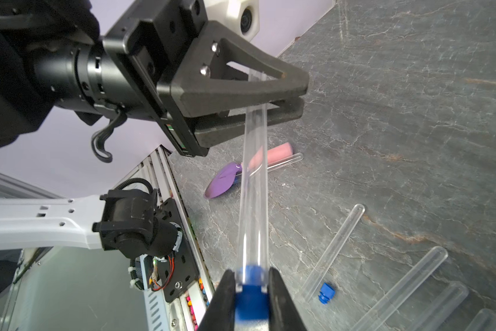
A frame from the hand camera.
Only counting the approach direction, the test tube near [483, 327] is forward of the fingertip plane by 4.6 centimetres.
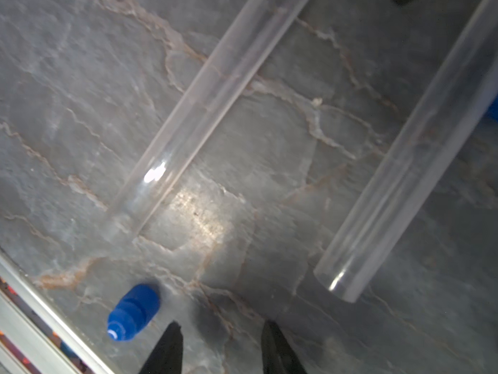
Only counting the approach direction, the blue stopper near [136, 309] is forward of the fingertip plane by 0.8 centimetres.
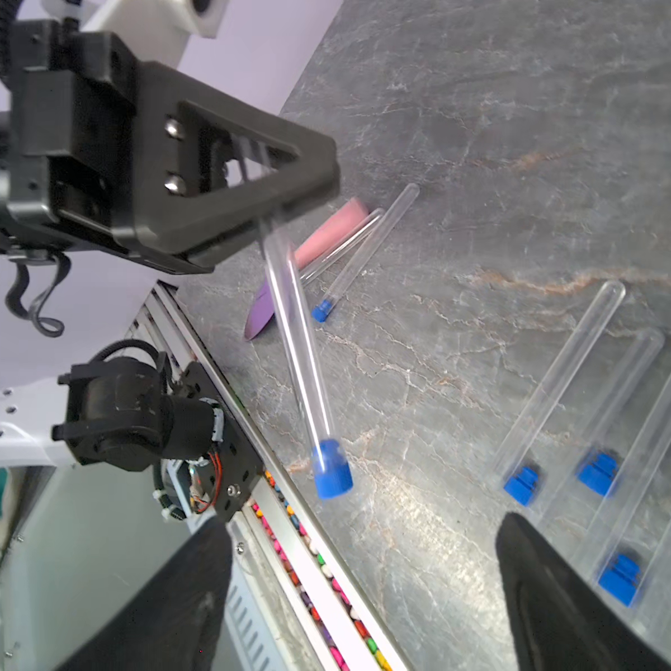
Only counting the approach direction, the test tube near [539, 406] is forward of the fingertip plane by 14.5 centimetres.
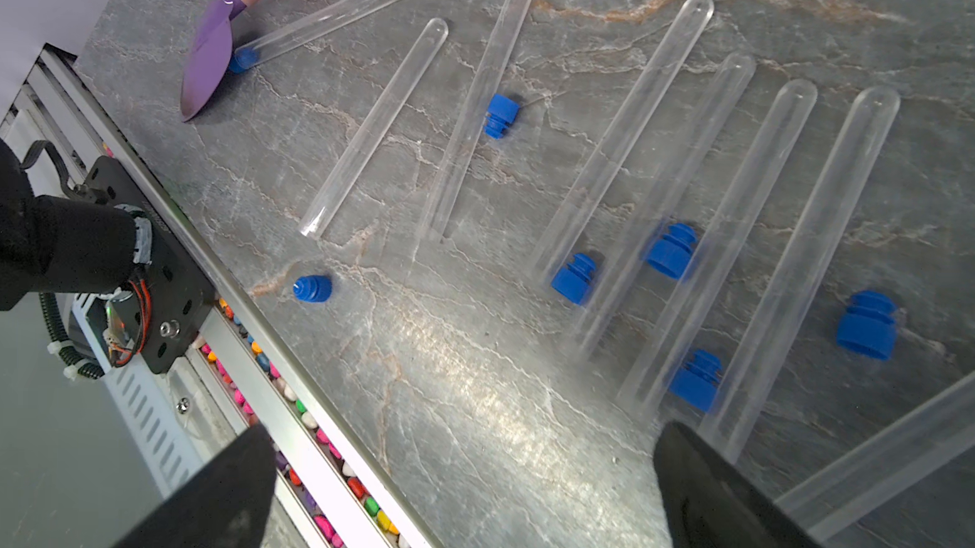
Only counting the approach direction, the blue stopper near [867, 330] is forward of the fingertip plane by 5.8 centimetres.
